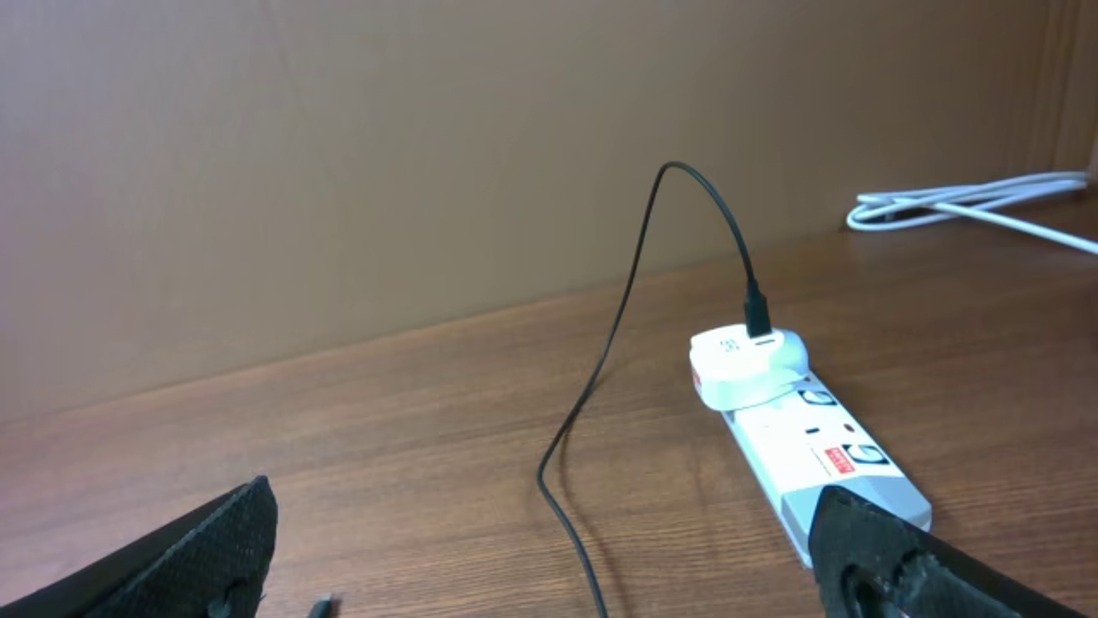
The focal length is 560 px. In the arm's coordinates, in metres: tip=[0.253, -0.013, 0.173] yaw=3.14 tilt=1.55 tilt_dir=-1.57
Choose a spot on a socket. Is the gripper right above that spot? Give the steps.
Socket: at (805, 448)
Going straight down, the gripper lands: below the image
Error right in the image: about 0.107 m
Error up in the image: about 0.170 m
Image right, in the arm's axes = (cos(yaw), sin(yaw)) = (cos(3.14), sin(3.14)) = (-1.000, 0.002)
Image up, in the arm's axes = (-sin(yaw), cos(yaw)) = (-0.002, -1.000)
Move = error right * image right + error up * image up = 0.107 * (-1.000, 0.002) + 0.170 * (-0.002, -1.000) = (-0.107, -0.170) m
Goal = tip + move = (0.253, -0.013) + (-0.107, -0.170) = (0.146, -0.183) m
Distance to move = sqrt((-0.107)^2 + (-0.170)^2) = 0.201 m
Lined up (within 0.02 m)? 0.201 >= 0.02, so no
